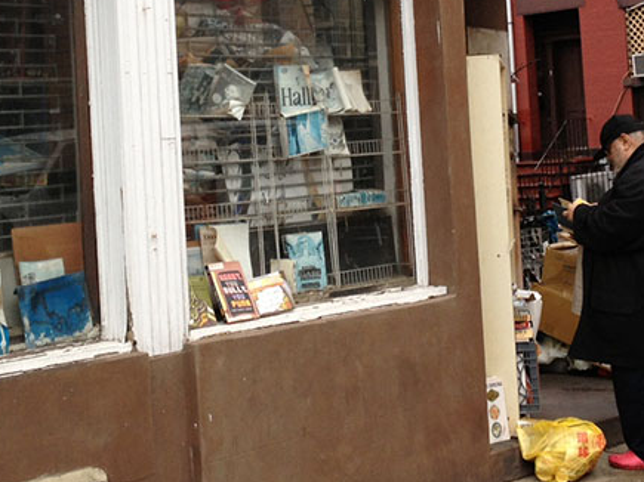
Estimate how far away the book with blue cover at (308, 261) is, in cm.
624.4
